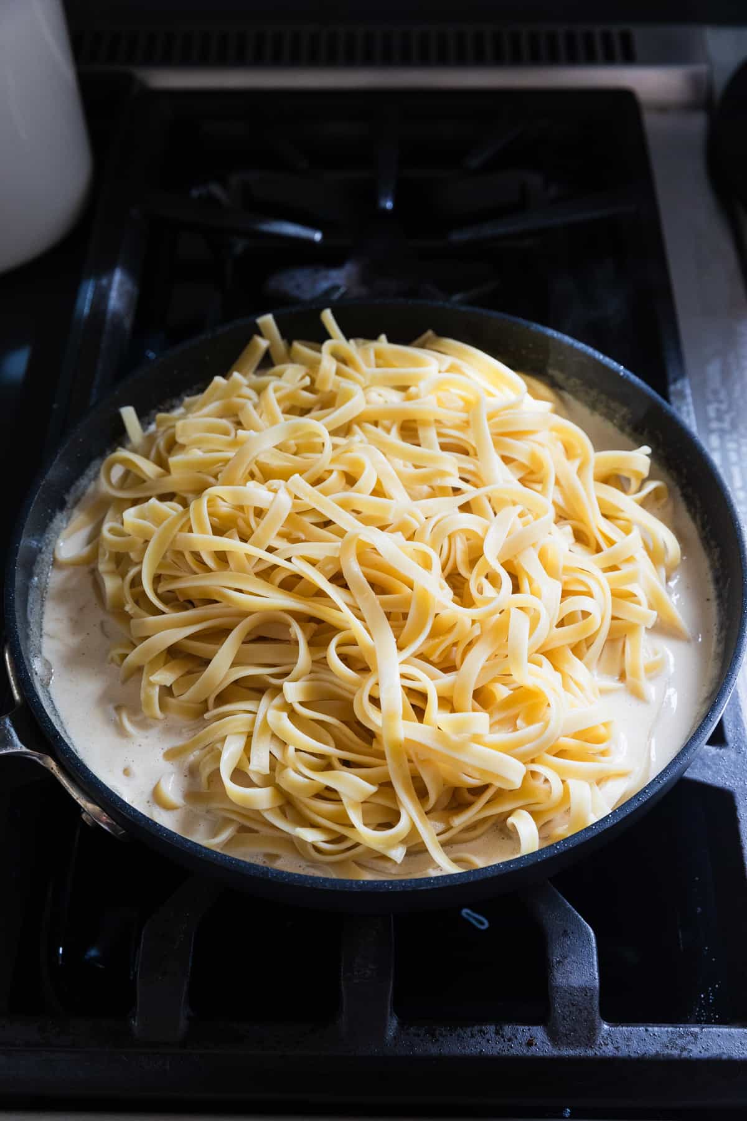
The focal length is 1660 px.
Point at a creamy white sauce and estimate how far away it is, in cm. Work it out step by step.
Location: (142, 752)
Opposite edges: (58, 713), (708, 662)
Size in the image = √((708 - 58)² + (713 - 662)²) = 652 px
Physical size ≈ 27.1 cm
Distance from the camera = focal length · physical size / size in the image = 1660 · 27.1 / 652 = 69.0 cm
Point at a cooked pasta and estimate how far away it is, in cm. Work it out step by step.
Location: (378, 599)
Opposite edges: (101, 477), (643, 697)
Size in the image = √((643 - 101)² + (697 - 477)²) = 585 px
Physical size ≈ 24.6 cm
Distance from the camera = focal length · physical size / size in the image = 1660 · 24.6 / 585 = 69.8 cm
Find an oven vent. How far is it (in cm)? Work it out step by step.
Location: (351, 47)
Opposite edges: (78, 47), (633, 47)
Size in the image = 633 - 78 = 555 px
Physical size ≈ 32.0 cm
Distance from the camera = focal length · physical size / size in the image = 1660 · 32.0 / 555 = 95.7 cm
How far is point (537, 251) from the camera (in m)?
0.870
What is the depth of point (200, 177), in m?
0.933
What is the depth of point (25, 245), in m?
0.866
